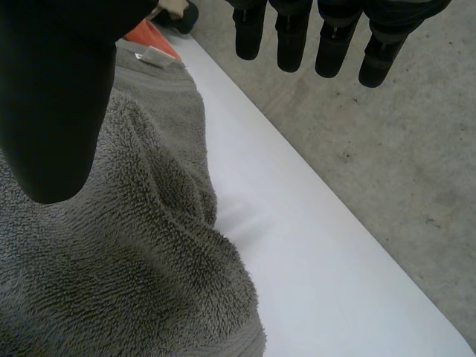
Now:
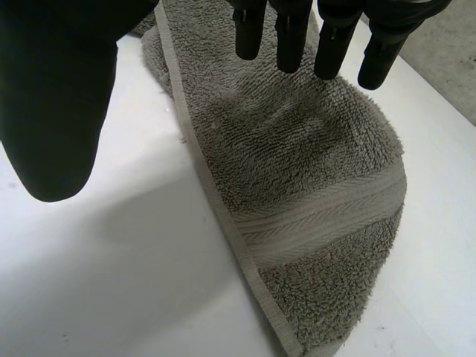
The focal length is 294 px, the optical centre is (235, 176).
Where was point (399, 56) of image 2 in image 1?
[290, 143]
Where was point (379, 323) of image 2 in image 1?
out of view
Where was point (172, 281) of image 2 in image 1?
out of view
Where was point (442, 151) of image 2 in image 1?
[321, 247]
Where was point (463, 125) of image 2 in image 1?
[342, 212]
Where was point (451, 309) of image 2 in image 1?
out of view
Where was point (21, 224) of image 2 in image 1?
out of view
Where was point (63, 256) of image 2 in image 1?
out of view
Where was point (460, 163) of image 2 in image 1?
[337, 259]
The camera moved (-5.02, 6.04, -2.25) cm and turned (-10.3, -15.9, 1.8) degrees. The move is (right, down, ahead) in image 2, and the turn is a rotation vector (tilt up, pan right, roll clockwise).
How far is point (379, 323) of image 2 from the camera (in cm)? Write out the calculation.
Match in image 1: out of view, so can't triangulate
Estimated depth ≈ 19.1 cm
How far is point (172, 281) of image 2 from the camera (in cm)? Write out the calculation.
Match in image 1: out of view, so can't triangulate
Estimated depth ≈ 14.9 cm
